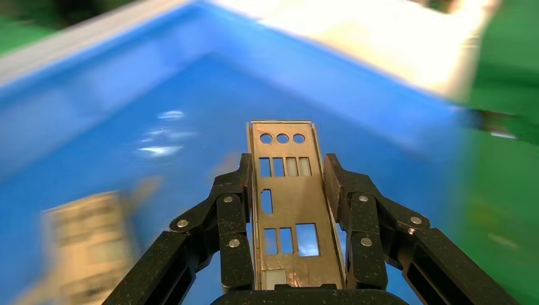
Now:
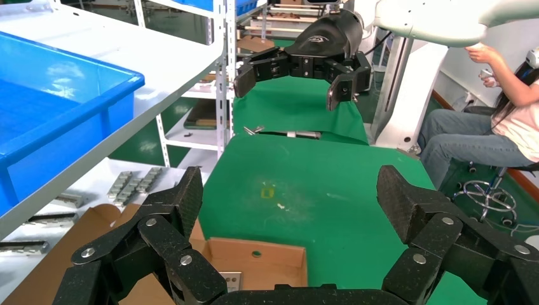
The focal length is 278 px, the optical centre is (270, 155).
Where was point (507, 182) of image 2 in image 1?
out of view
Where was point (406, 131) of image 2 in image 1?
out of view
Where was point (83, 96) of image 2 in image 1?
[353, 114]
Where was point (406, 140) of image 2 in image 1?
out of view
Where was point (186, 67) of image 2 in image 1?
[434, 58]
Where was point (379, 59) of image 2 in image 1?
out of view
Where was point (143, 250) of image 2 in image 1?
on the gripper
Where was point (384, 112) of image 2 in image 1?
out of view
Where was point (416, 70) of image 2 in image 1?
out of view
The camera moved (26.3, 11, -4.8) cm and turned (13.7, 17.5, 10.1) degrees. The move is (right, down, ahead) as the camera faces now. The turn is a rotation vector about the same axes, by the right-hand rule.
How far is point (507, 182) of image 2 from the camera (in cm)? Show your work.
In image 1: out of view, so can't triangulate
Depth by eye ≈ 213.0 cm
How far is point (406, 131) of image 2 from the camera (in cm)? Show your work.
In image 1: out of view, so can't triangulate
Depth by eye ≈ 188.9 cm
